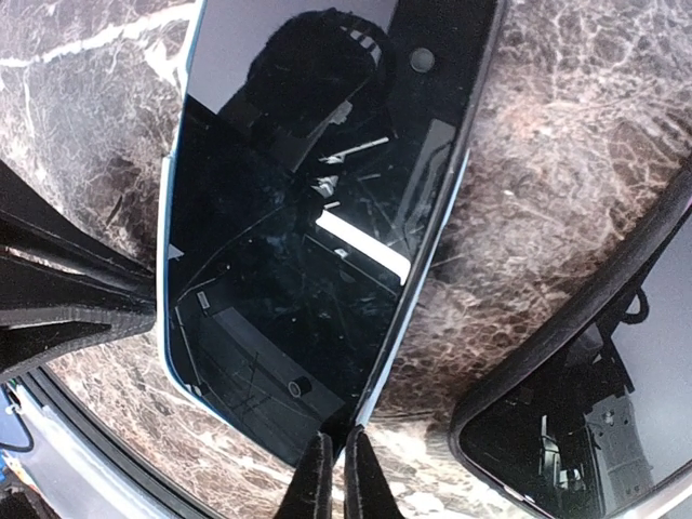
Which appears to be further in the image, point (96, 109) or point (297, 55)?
point (96, 109)

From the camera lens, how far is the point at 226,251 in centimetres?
9.3

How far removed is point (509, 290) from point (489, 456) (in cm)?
4.7

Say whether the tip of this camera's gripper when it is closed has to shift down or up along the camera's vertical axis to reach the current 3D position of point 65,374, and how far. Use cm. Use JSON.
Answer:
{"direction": "down", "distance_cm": 2.0}

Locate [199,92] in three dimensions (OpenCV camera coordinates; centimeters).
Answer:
(-3.6, -4.4, 8.7)

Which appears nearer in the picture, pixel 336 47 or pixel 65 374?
pixel 336 47

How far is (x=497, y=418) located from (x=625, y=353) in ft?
0.120

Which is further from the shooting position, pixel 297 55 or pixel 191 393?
pixel 191 393

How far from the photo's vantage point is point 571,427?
0.077 meters

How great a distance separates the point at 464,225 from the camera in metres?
0.083

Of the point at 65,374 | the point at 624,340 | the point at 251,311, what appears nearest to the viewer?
the point at 624,340

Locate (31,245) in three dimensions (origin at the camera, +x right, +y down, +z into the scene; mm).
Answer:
(-90, -4, 84)

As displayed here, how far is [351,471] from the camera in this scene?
2.95 inches

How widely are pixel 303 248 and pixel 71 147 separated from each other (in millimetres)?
121

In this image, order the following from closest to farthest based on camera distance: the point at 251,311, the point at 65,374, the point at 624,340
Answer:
the point at 624,340 → the point at 251,311 → the point at 65,374

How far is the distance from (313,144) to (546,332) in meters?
0.069

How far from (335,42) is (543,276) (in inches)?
2.82

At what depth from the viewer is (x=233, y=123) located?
85mm

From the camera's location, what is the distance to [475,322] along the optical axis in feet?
0.290

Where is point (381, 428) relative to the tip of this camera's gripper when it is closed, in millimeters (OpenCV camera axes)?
(14, 1, 15)

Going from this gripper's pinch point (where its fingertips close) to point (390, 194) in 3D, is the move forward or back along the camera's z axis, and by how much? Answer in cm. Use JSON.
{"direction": "back", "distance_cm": 1.9}

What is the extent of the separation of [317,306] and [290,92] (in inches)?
1.96

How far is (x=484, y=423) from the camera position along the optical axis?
3.36 inches

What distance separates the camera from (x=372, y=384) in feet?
0.281

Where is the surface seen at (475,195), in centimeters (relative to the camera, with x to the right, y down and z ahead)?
(3.2, -1.5, 8.0)

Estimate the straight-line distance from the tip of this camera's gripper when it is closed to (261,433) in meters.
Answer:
0.026

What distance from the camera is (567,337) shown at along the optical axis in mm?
72
